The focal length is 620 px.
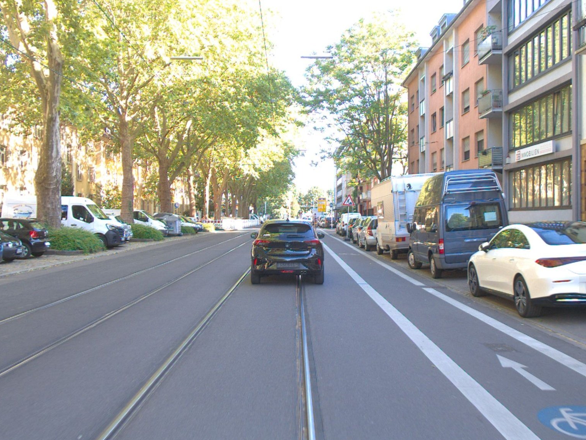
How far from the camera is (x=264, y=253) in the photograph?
1343 cm

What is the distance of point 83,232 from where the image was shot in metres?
27.1

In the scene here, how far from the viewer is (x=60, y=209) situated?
27.1 metres

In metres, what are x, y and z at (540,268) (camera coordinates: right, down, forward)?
(3.82, 0.71, 9.48)

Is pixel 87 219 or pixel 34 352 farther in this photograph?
pixel 87 219

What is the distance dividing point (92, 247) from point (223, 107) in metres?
16.9

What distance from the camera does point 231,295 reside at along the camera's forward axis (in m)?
12.6

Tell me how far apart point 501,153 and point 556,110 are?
5.29 meters

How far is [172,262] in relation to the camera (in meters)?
21.1

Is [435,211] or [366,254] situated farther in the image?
[366,254]

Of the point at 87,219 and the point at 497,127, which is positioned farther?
the point at 497,127

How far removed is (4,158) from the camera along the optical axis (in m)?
49.2

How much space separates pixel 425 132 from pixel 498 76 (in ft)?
51.3

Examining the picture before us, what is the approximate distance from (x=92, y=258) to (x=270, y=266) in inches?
545

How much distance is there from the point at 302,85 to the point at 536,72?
34111 mm

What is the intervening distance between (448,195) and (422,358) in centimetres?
972

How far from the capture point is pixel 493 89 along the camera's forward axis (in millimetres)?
33768

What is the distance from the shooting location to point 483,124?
35063 millimetres

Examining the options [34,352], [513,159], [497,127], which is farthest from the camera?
[497,127]

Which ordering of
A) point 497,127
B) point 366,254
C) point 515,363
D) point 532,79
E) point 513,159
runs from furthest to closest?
point 497,127, point 513,159, point 532,79, point 366,254, point 515,363

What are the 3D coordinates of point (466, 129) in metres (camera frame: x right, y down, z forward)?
(10.92, -5.42, 38.85)

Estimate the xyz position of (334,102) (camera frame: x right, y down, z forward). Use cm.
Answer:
(372, -1002, 5572)

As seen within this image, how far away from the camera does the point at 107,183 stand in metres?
74.4
